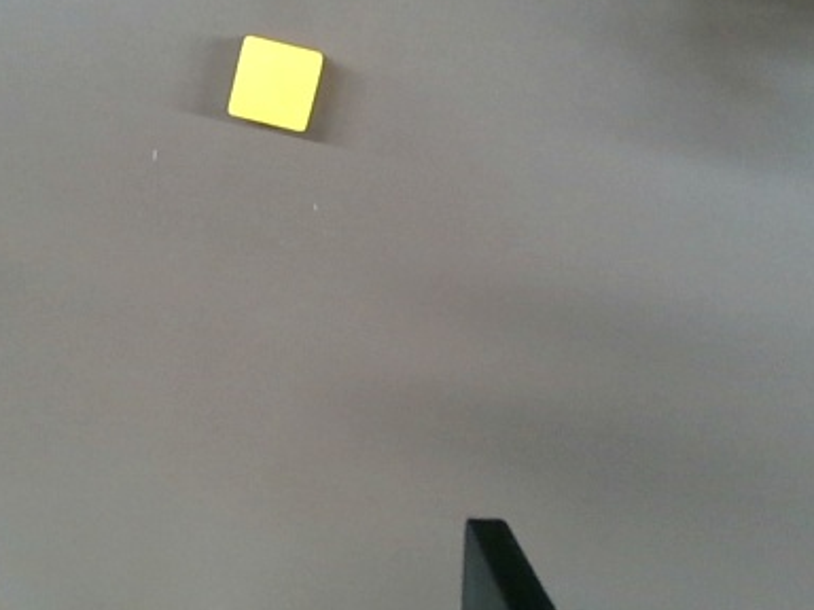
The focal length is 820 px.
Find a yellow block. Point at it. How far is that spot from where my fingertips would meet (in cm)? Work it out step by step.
Where the fingertips would meet: at (231, 538), depth ≈ 16.4 cm
Yellow block: at (276, 73), depth ≈ 49.4 cm
Ahead = object depth - fingertip depth = 49.4 - 16.4 = 33.0 cm
Right of the fingertips ≈ 0.6 cm
Down from the fingertips ≈ -16.1 cm
Total distance = √(ahead² + right² + down²) = √(33.0² + 0.6² + (-16.1)²) = 36.7 cm
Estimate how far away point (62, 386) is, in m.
0.609
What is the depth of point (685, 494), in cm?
60.8
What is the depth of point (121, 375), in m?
0.605
